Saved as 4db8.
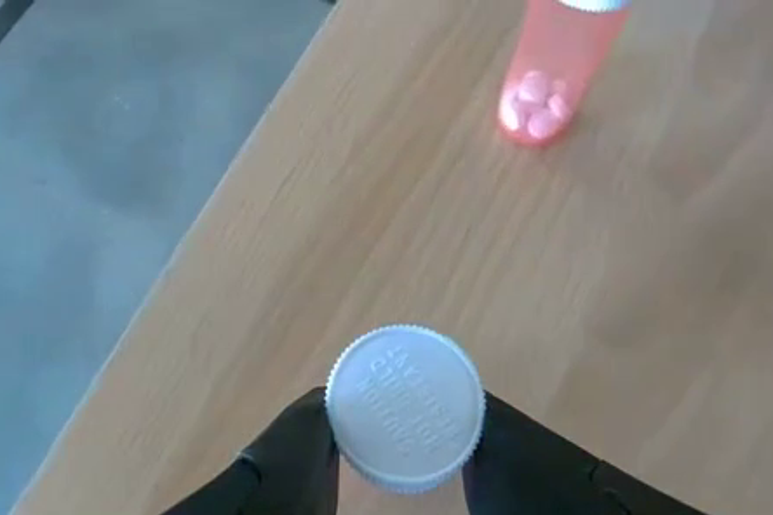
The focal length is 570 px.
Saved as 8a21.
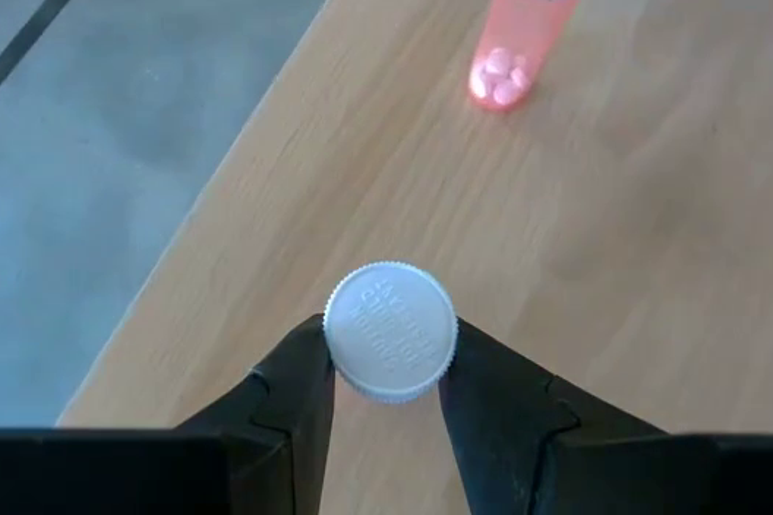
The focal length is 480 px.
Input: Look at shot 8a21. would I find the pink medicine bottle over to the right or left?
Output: Right
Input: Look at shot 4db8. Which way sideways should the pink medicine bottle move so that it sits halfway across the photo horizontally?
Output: Left
